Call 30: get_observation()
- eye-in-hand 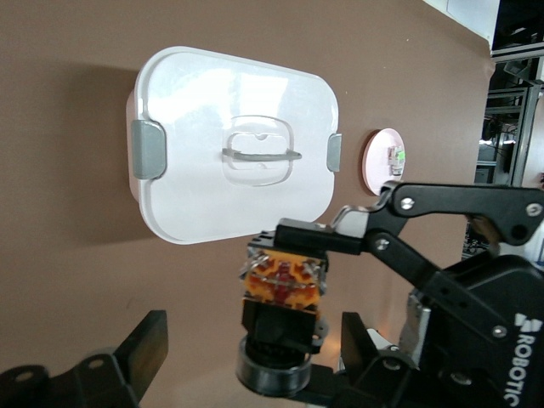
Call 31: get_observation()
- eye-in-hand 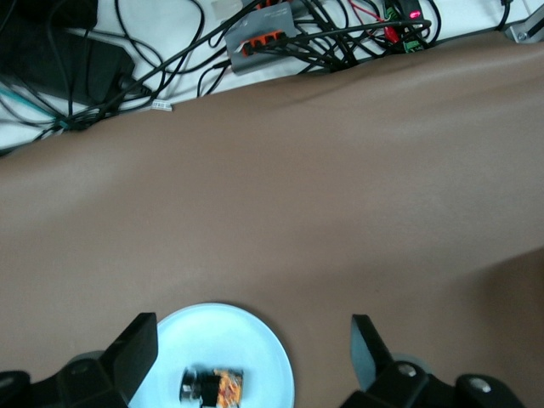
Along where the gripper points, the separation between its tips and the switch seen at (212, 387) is one hundred eighty millimetres.
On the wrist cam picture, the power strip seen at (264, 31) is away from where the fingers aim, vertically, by two hundred seventy-three millimetres up.
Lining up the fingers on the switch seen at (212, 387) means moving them fifty-seven millimetres to the left and one hundred fifty-one millimetres down.
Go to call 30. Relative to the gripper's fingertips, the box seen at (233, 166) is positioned forty-five millimetres to the left, ninety-three millimetres up and two hundred ninety millimetres forward.
